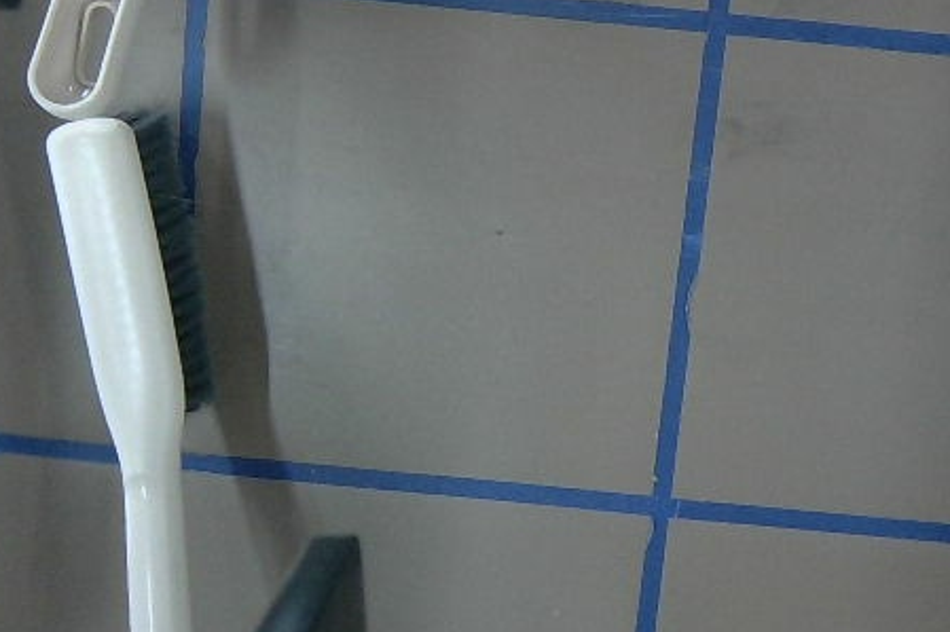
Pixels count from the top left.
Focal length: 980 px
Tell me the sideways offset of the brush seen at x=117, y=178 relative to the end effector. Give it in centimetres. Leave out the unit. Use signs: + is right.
-21.1

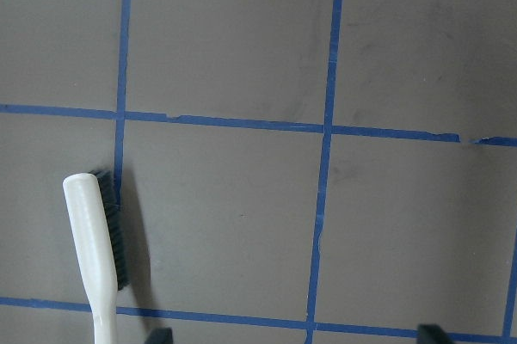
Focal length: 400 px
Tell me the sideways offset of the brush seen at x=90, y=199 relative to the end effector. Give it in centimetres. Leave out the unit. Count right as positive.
-19.8

